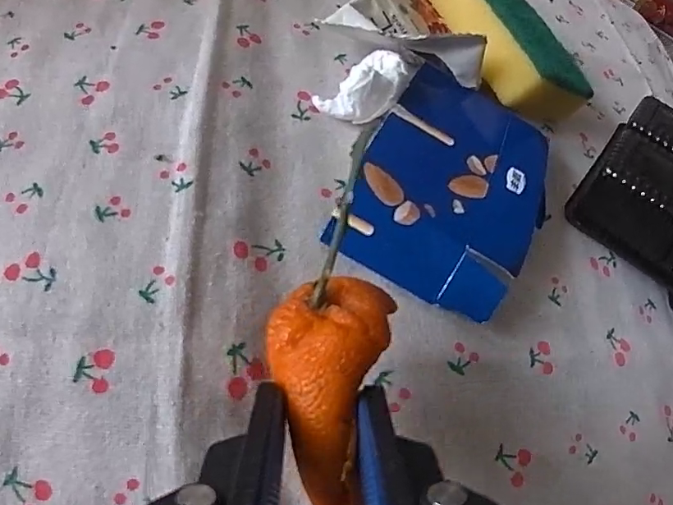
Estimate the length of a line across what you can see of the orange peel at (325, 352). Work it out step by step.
True size ≈ 5.5 cm
Edge pixels: (304, 490), (337, 276)
Size in pixels = √((337 - 304)² + (490 - 276)²) = 217 px
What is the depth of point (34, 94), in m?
0.172
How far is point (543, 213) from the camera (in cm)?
20.5
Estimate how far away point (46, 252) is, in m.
0.147
